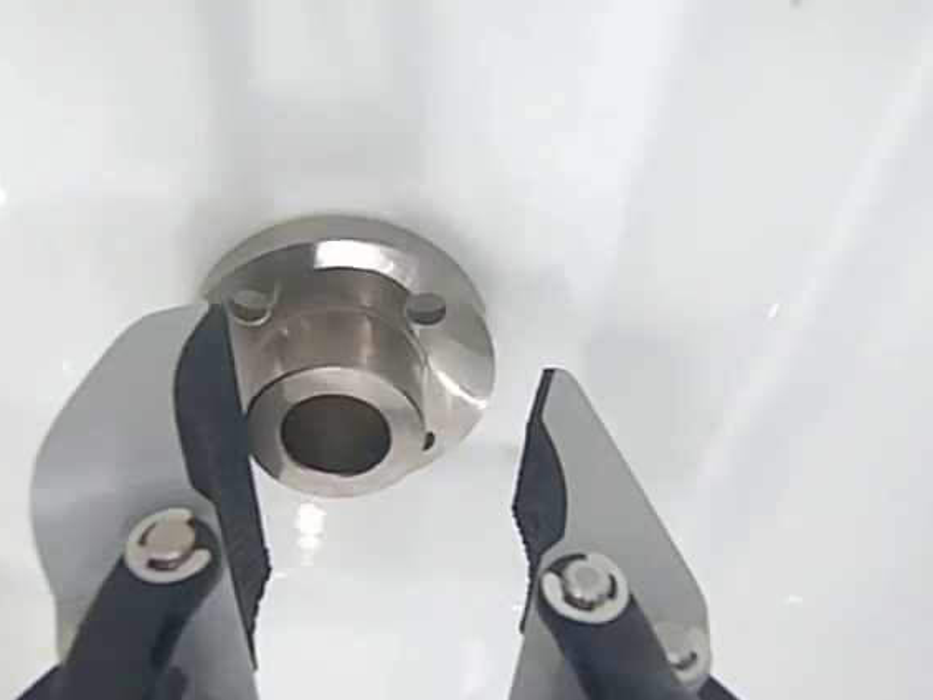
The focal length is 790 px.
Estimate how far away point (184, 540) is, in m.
0.088
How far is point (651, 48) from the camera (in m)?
0.115
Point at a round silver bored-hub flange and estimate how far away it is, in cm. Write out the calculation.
Pixel: (359, 331)
Edges: (319, 216), (397, 479)
Size in the image = sqrt((397 - 319)^2 + (479 - 216)^2) = 274 px
Actual size ≈ 4.6 cm
Depth = focal length * actual size / size in the image = 790 * 4.6 / 274 = 13.3 cm
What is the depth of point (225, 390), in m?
0.115
